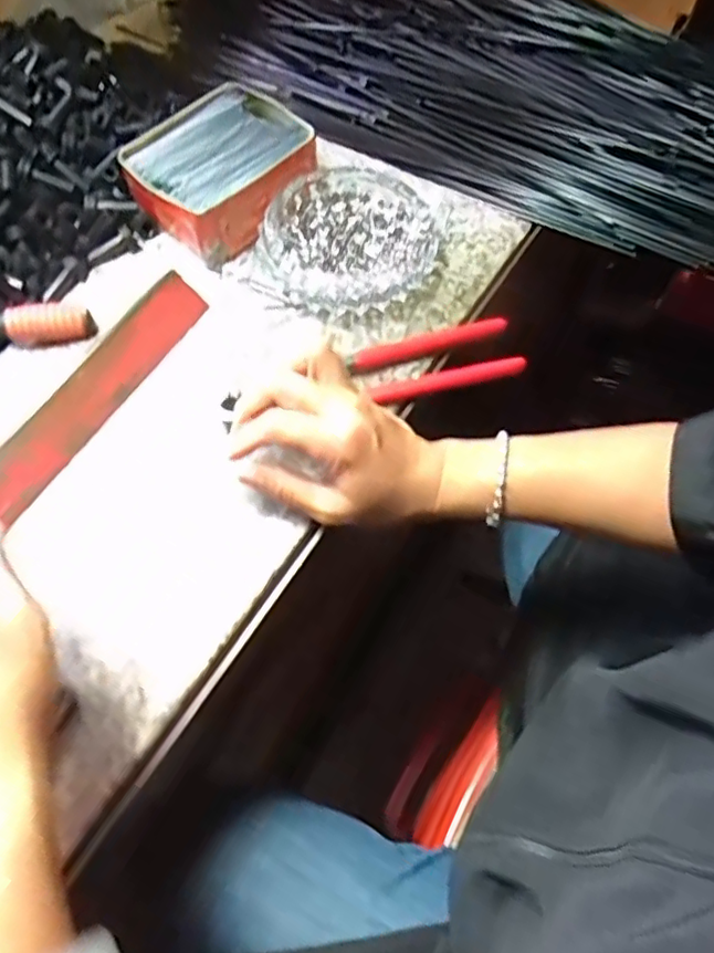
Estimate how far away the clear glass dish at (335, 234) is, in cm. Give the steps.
Edges: (255, 245), (440, 244)
Physical span ≈ 13.3 cm
Apparent span = √((440 - 255)² + (245 - 244)²) = 185 px
Focal length ≈ 640 px
Distance from the camera = focal length × physical span / apparent span = 640 × 13.3 / 185 = 46.0 cm
